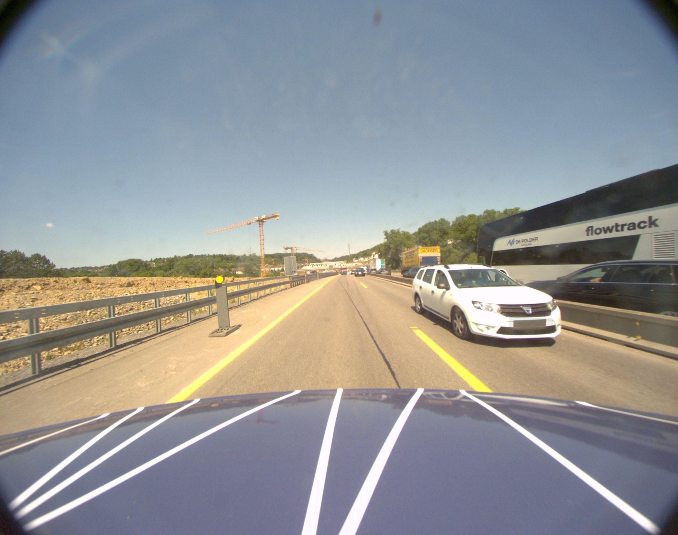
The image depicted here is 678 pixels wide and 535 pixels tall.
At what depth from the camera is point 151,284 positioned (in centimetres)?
1546

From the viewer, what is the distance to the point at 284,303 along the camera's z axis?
39.6 ft

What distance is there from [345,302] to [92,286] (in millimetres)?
13377

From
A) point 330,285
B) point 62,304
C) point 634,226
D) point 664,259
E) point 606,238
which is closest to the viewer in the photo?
point 664,259

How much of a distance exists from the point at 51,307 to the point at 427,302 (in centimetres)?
1409

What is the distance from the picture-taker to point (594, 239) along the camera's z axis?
8061 mm

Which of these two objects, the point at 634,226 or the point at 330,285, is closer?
the point at 634,226

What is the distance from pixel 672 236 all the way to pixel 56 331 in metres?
19.3

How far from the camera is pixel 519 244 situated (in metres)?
11.5

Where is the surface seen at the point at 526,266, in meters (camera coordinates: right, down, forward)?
(8.63, -0.18, 11.03)

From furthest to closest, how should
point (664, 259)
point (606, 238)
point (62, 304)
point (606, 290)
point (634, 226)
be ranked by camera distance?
point (62, 304), point (606, 238), point (634, 226), point (664, 259), point (606, 290)

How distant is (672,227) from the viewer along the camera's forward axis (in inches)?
242

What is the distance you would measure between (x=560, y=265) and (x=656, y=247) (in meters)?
2.94

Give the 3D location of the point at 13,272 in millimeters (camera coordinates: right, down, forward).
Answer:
(-82780, 498, 60346)

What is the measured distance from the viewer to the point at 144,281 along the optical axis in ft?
52.4

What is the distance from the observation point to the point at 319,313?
8.78m

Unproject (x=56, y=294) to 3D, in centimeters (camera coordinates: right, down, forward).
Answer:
(-1217, 103, 1022)

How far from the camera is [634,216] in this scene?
7.00 meters

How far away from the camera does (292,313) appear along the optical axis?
30.3 ft

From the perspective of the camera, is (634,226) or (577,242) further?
(577,242)

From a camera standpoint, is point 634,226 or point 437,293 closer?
point 437,293

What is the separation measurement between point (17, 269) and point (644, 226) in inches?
4116

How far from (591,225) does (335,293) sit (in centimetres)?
1197
